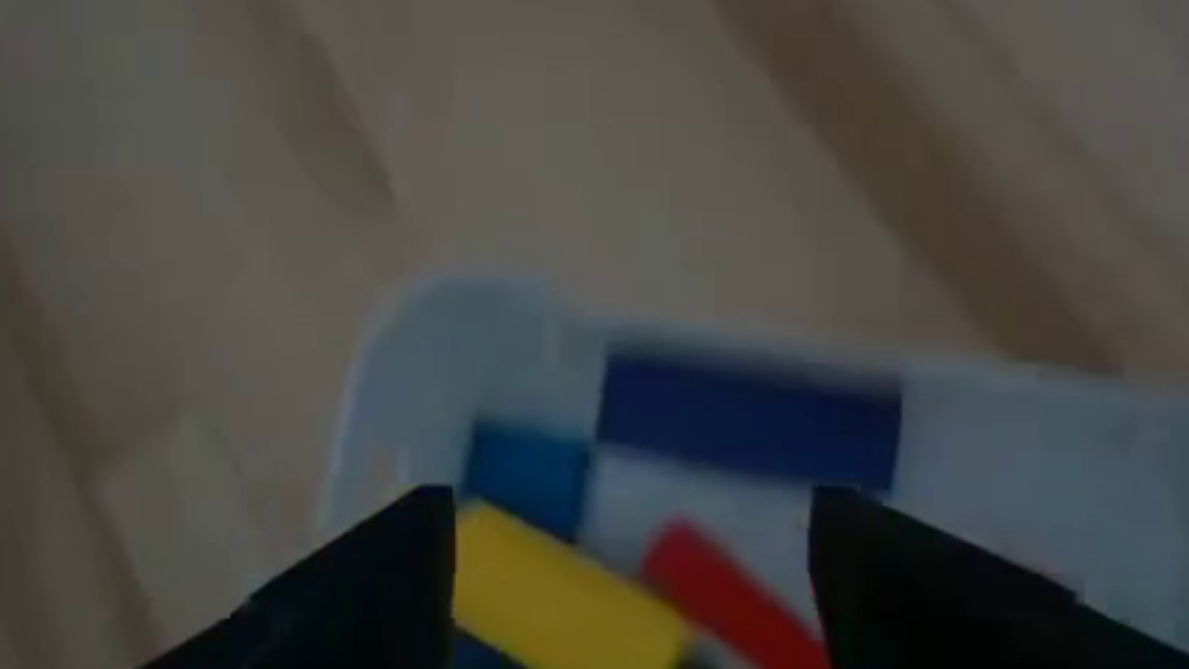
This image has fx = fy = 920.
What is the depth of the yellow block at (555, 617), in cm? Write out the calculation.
Actual span ≈ 2.7 cm
Opposite edges: (527, 666), (588, 561)
Span in pixels = √((588 - 527)² + (666 - 561)²) = 121 px
Distance = focal length · actual span / span in pixels = 920 · 2.7 / 121 = 20.5 cm
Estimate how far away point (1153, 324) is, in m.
0.23
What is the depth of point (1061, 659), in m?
0.07
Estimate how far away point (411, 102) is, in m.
0.28
